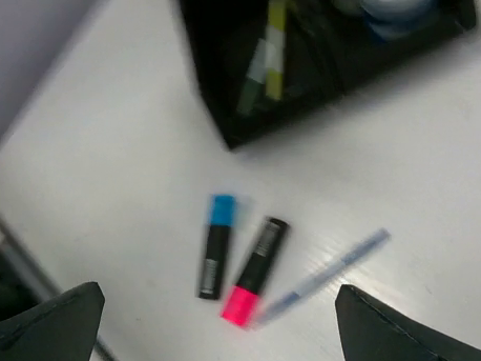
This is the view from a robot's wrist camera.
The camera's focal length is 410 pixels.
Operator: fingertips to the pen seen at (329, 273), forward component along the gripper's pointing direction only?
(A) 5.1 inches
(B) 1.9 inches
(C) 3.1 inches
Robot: (A) 5.1 inches
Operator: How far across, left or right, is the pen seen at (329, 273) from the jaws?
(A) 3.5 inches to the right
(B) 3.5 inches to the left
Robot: (A) 3.5 inches to the right
